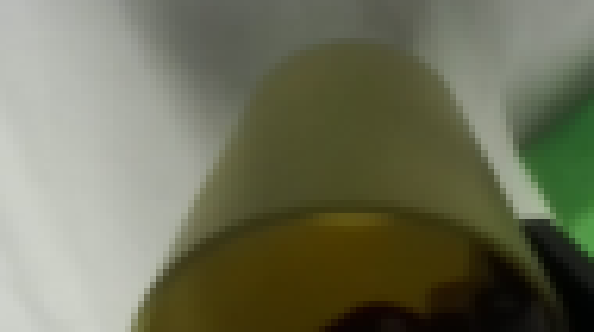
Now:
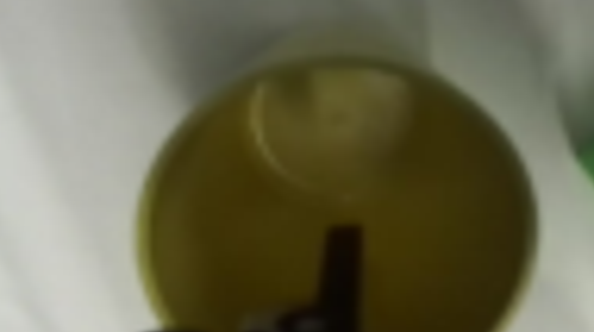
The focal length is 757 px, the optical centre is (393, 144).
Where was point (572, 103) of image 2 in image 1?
[517, 108]
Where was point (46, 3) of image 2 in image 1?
out of view
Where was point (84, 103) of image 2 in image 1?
[61, 86]
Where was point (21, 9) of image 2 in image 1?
out of view
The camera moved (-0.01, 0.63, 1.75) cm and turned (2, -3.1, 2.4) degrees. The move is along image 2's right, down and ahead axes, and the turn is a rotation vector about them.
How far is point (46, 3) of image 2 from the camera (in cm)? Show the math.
Match in image 1: out of view, so can't triangulate
Estimated depth ≈ 20.6 cm
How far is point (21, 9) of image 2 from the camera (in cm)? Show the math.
Match in image 1: out of view, so can't triangulate
Estimated depth ≈ 20.7 cm
